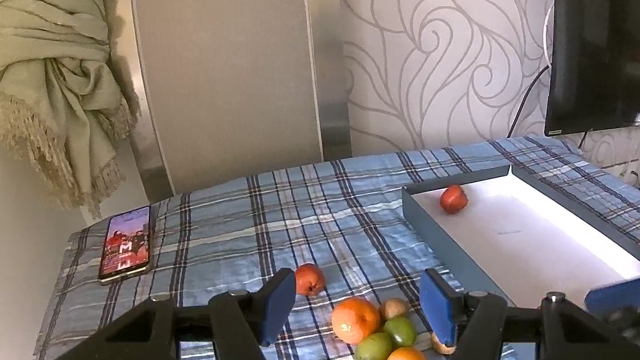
- If I push the phone from its left side, will it move away from the centre or toward the centre of the photo?
[A] away from the centre
[B] toward the centre
- B
- If the orange seen at (x=355, y=316) were pulled directly toward the phone, would it move to the left or right in the image?
[A] left
[B] right
- A
- To crop this photo so the TV stays in but the orange seen at (x=355, y=316) is cut off, which side should I trim from, right or left?
[A] right
[B] left
- B
- Assuming identical actual sizes, which would cover more pixels: the TV or the phone?
[A] the TV
[B] the phone
- B
- A person facing toward the camera: which side of the TV is the red fruit seen at (x=310, y=280) on for them, left or right?
[A] left
[B] right
- B
- For a time-of-flight sensor at the lens, would the phone or the TV return its echo later? Pick the TV or the phone.
[A] the phone
[B] the TV
- B
